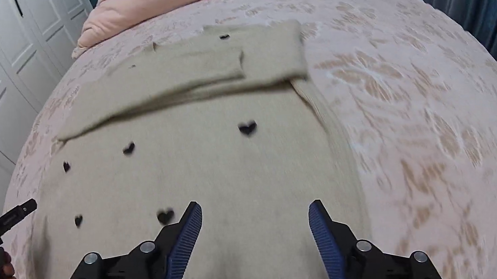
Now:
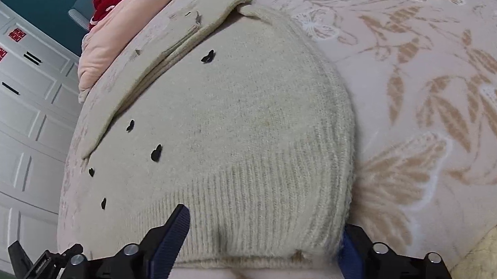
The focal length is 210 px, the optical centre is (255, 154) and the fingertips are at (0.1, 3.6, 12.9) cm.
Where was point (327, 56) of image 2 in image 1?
[364, 197]
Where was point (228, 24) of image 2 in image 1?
[276, 91]
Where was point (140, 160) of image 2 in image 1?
[139, 207]
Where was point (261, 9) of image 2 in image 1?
[317, 98]
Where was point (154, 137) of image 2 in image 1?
[162, 192]
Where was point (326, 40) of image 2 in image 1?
[367, 175]
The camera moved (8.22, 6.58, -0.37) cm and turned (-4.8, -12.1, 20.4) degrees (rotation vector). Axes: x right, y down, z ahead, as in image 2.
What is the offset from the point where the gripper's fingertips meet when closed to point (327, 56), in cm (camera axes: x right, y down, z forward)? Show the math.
In image 1: (364, 197)
Lens distortion: too large to triangulate
Depth ~ 15.6 cm
Right of the camera ~ 6.1 cm
Down from the camera ~ -8.2 cm
Offset = (right, down, depth) - fingertips = (6.1, -8.2, 15.6) - (0.1, 3.6, 12.9) = (6.0, -11.8, 2.7) cm
Between the fingers? no
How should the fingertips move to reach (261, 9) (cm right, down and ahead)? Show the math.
In image 1: (317, 98)
Lens distortion: noticeable, but triangulation still works here
Corrected for the turn = (317, 98) rotated by (4.8, 12.1, -20.4) degrees = (341, 45)
Parallax in x = 341 - 261 = 80 px
Pixels from centre = 341 - 255 = 86 px
Depth = (focal length * move right - pixels from centre * move ahead) / parallax = (210 * 8.22 - 86 * (-0.37)) / 80 = (1726.2 - (-31.82)) / 80 = 1758.02 / 80 = 22.0 cm
Right of the camera ~ 0.8 cm
Down from the camera ~ -18.5 cm
Offset = (right, down, depth) - fingertips = (0.8, -18.5, 22.0) - (0.1, 3.6, 12.9) = (0.7, -22.1, 9.1) cm
Between the fingers? no
